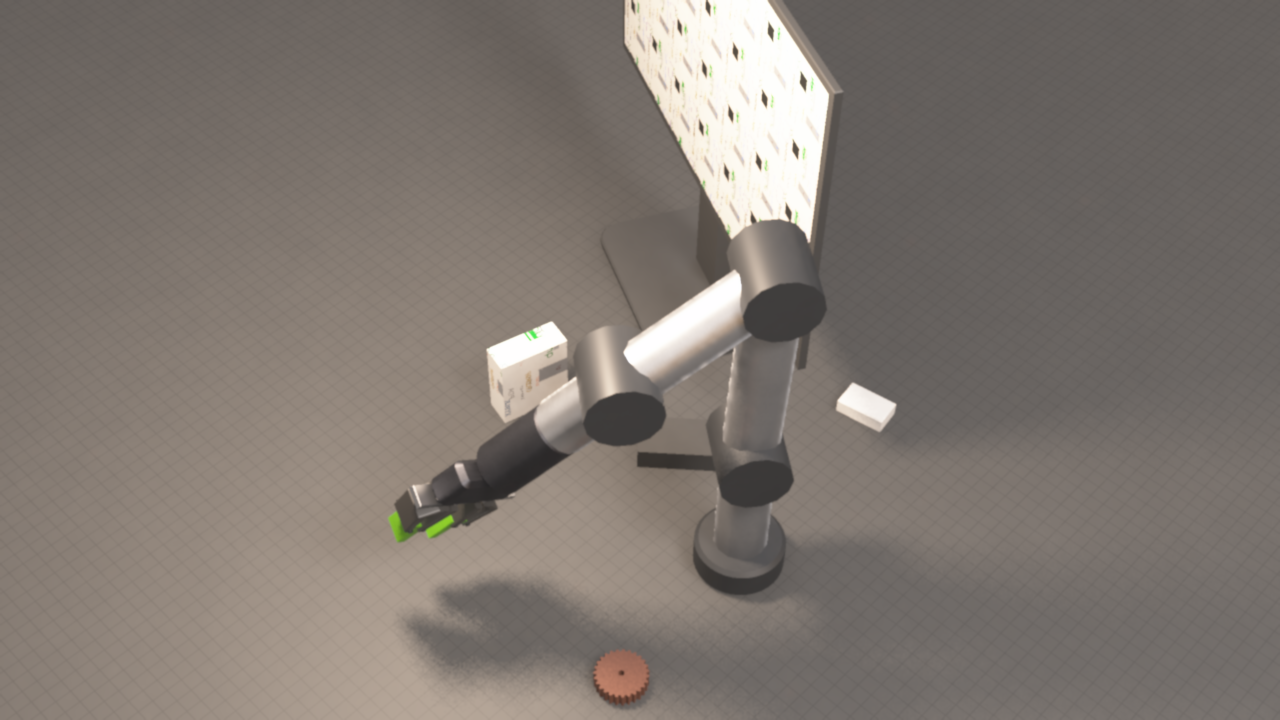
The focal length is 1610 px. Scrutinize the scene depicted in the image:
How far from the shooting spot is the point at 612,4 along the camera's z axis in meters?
2.10

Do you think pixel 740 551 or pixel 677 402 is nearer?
pixel 740 551

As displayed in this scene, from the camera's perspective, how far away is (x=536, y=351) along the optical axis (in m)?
1.57

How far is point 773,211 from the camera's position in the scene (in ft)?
4.77

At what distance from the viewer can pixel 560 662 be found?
1428 millimetres

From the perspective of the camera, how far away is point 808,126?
1.32 metres

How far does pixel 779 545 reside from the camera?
1.48m

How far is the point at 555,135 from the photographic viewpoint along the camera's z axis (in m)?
1.92

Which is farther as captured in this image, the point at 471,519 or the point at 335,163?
the point at 335,163

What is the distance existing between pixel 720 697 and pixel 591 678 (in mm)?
115

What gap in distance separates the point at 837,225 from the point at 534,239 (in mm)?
343

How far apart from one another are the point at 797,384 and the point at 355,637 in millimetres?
520

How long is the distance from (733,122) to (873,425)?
340mm

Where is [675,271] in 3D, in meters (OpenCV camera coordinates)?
(0.039, -0.096, 1.753)

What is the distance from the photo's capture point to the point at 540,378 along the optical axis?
5.243 ft

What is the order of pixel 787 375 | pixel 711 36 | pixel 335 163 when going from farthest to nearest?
pixel 335 163, pixel 711 36, pixel 787 375

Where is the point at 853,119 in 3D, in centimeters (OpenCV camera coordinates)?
(25.9, -29.1, 195.0)
